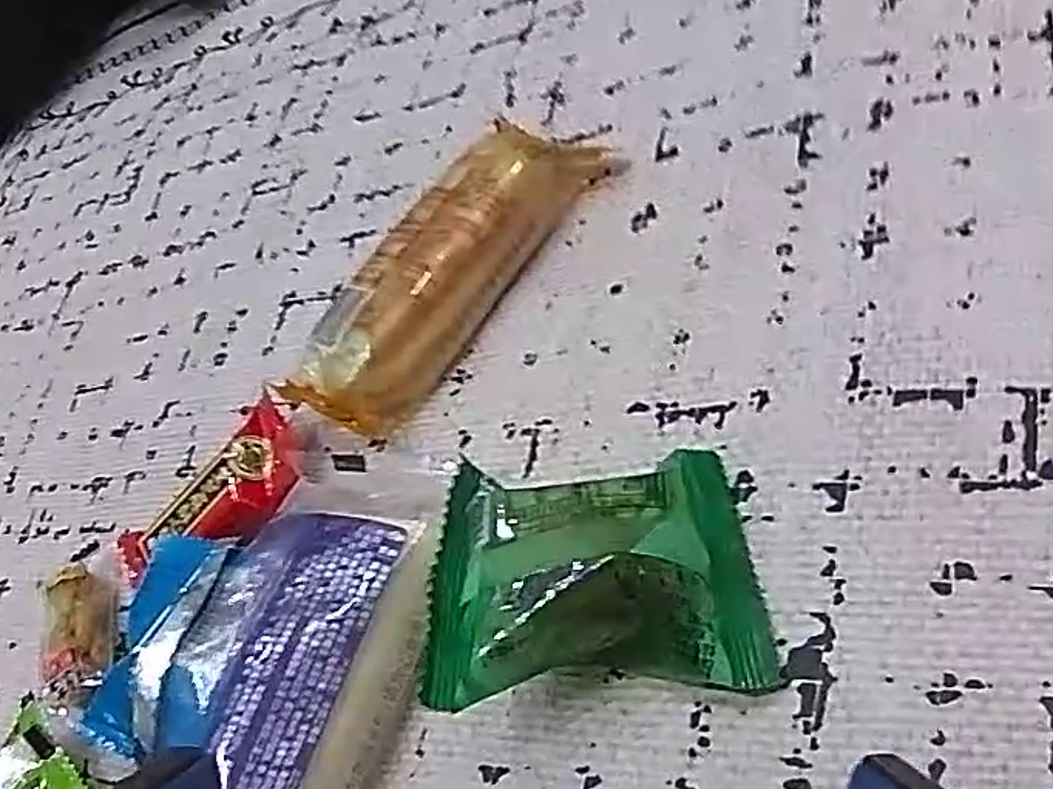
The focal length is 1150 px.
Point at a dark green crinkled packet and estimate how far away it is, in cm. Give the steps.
Pixel: (590, 584)
Endpoints: (430, 588), (754, 568)
Span in the image = sqrt((754 - 430)**2 + (588 - 568)**2) = 325 px
True span ~ 5.9 cm
Distance = focal length * true span / span in the image = 1150 * 5.9 / 325 = 20.9 cm
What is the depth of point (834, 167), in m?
0.251
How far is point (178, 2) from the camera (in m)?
0.546
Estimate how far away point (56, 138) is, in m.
0.548
